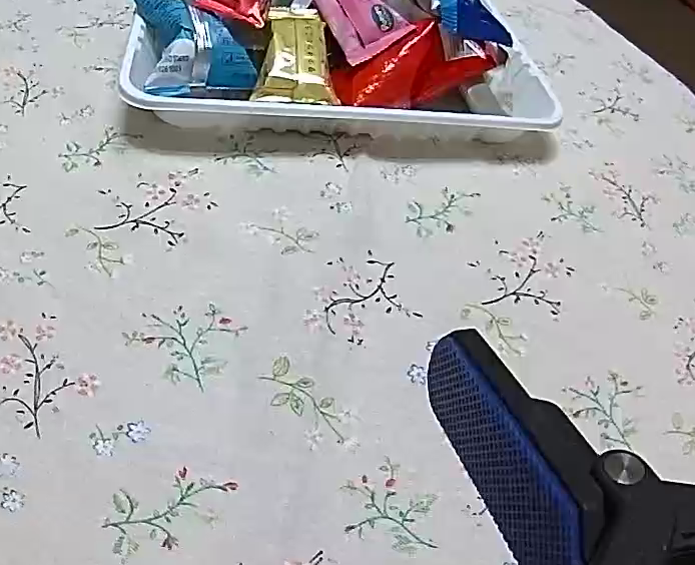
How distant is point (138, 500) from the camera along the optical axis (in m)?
0.203

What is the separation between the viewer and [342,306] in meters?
0.273

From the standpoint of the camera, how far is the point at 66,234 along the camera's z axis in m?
0.270

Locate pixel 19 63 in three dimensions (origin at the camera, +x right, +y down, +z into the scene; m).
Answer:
(-0.212, -0.141, 0.346)

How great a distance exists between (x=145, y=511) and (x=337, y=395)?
85 mm

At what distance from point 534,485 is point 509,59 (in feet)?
1.208

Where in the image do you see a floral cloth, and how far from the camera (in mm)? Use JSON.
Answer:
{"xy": [193, 319], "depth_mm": 255}

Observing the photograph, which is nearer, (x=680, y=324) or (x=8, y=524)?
(x=8, y=524)

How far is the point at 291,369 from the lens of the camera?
24.6cm

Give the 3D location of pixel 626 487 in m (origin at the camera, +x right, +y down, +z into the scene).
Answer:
(0.040, 0.029, 0.077)

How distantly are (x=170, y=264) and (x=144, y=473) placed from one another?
0.100 meters

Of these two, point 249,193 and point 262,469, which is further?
point 249,193

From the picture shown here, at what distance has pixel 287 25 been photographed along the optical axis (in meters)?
0.341

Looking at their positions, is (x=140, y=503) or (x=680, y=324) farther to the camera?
(x=680, y=324)

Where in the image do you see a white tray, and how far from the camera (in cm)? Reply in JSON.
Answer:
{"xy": [524, 113], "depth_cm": 36.9}

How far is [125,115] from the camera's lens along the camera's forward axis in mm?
330

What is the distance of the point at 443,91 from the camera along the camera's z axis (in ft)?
1.199

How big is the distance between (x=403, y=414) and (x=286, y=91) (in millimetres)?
185

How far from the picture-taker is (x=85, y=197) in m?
0.286
